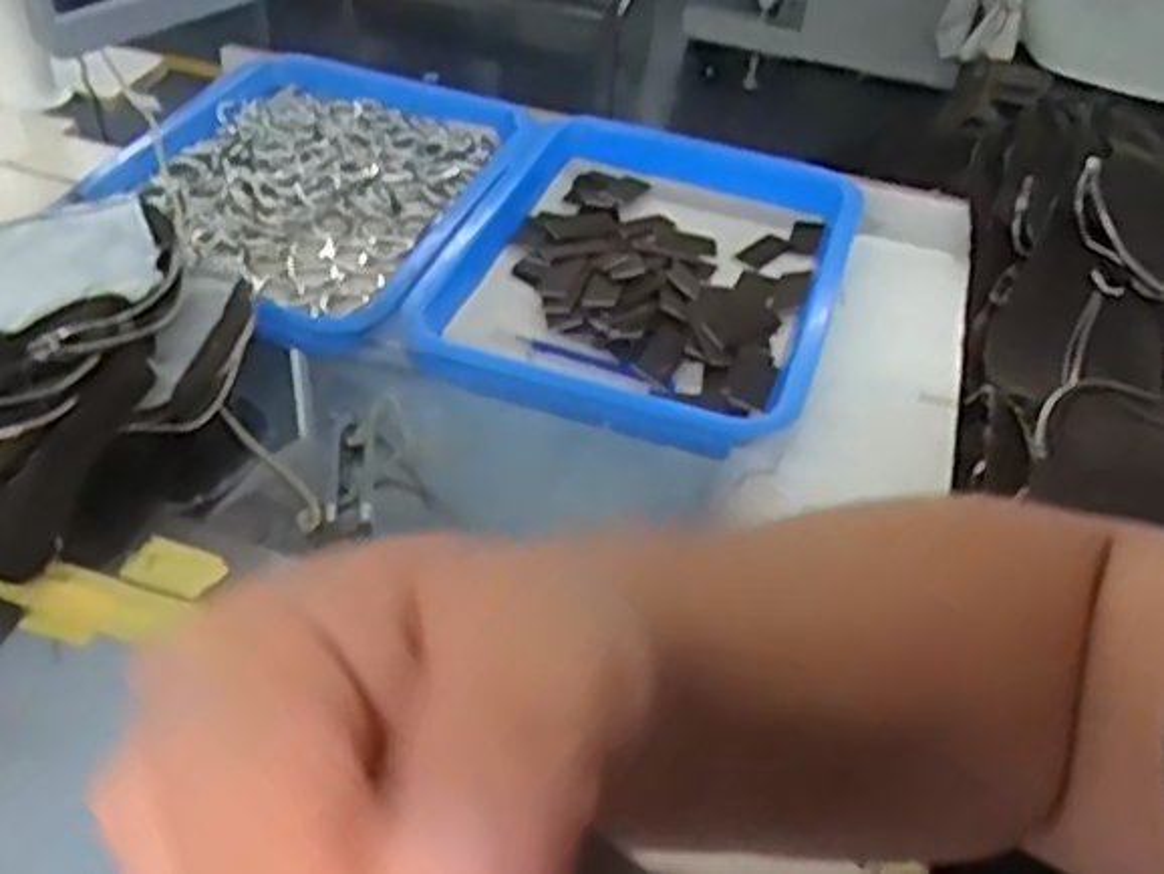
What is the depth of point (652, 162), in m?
0.673
